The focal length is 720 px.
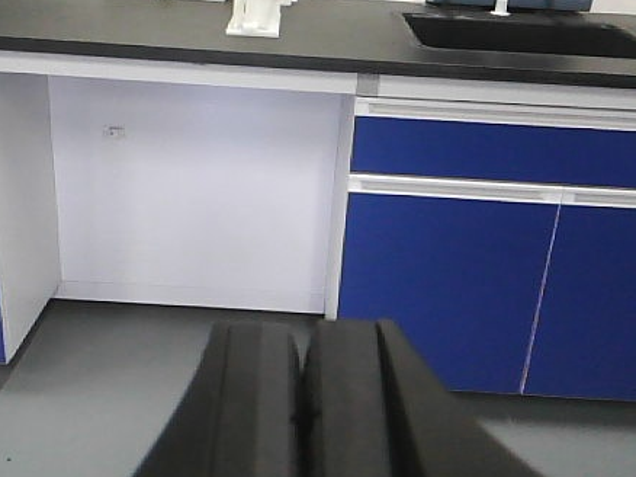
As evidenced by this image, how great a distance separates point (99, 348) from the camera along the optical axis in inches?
66.87

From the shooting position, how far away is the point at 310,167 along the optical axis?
1676mm

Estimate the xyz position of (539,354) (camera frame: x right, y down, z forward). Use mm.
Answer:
(438, 227, 1469)

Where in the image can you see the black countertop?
(54, 18)

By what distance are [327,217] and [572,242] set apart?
1.914ft

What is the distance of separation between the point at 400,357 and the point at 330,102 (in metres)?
1.542

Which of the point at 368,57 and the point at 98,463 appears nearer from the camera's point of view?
the point at 368,57

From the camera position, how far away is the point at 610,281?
140.2cm

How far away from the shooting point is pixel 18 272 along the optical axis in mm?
1508

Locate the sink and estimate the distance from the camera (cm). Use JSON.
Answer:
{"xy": [532, 34], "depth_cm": 168.5}

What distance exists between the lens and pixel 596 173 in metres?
1.311

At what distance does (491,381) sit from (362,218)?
1.456 ft

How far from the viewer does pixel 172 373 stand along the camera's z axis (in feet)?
5.378

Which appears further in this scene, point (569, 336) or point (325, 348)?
point (569, 336)

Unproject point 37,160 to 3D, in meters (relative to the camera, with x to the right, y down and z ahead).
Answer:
(-0.613, -0.170, 1.552)

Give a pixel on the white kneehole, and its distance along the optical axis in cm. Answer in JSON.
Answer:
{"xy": [199, 191], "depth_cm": 170.2}

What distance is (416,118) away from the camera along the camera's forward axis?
125.9cm

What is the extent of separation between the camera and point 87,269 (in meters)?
1.795

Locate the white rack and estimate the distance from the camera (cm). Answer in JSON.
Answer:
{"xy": [257, 9], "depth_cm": 131.5}

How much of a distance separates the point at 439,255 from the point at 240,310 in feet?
2.155

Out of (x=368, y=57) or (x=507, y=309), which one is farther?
(x=507, y=309)

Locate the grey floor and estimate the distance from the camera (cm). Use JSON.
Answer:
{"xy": [10, 439], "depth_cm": 141.6}
